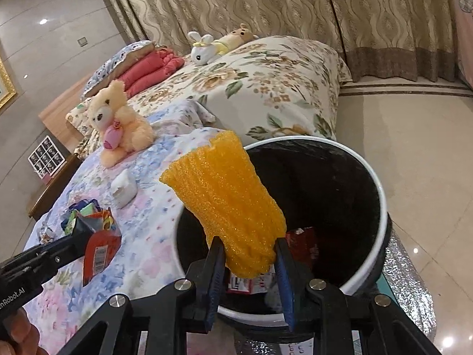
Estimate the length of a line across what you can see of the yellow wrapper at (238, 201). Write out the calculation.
Real span ≈ 4.0 cm
Edges: (203, 228), (262, 184)
Span in pixels = √((262 − 203)² + (228 − 184)²) = 74 px
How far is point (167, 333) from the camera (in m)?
0.053
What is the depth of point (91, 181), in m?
0.541
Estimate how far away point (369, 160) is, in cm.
83.7
